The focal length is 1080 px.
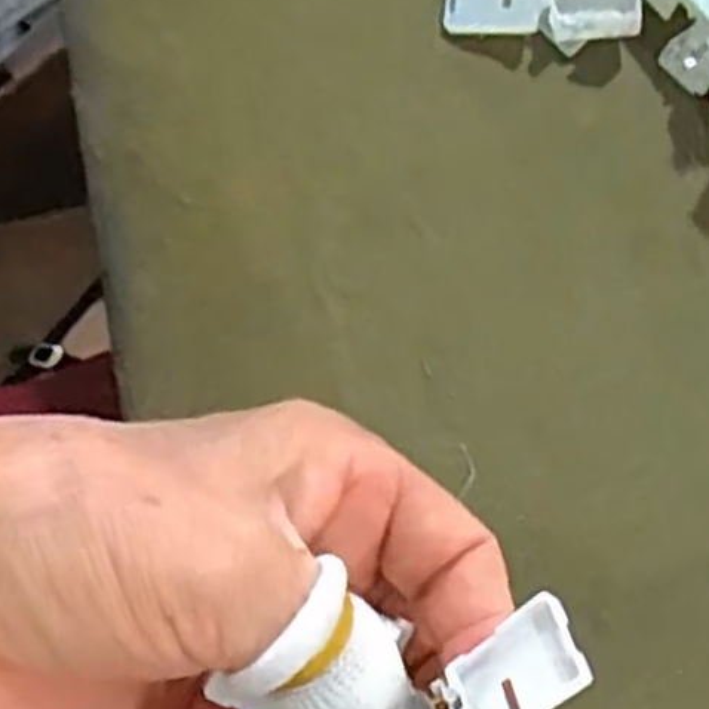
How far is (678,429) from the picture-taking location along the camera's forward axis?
0.291 meters

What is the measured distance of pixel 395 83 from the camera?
1.023 ft

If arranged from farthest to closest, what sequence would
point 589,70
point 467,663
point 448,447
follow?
point 589,70 > point 448,447 > point 467,663

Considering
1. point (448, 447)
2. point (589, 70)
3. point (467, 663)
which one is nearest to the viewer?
point (467, 663)

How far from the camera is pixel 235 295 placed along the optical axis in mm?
296

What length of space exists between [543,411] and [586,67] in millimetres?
103

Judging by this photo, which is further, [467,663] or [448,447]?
[448,447]

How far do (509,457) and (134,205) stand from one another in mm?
124

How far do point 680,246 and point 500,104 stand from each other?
66 millimetres

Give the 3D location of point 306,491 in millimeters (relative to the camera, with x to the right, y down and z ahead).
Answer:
(-9, 26, 205)

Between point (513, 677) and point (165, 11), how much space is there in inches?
8.55

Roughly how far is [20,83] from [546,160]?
0.527 m

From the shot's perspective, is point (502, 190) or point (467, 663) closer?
point (467, 663)

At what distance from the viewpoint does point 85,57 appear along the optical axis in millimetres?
306

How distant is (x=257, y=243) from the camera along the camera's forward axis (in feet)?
0.985

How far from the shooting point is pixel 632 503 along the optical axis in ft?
0.932

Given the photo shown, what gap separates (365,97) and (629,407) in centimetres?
11.6

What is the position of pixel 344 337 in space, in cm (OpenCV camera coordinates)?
(-0.3, -0.5, 29.4)

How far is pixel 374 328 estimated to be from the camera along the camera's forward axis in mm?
294

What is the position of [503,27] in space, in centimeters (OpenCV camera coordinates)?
(4.3, -9.4, 31.0)

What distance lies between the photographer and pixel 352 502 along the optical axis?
21.3cm

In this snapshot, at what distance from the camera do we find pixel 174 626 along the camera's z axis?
17.6cm
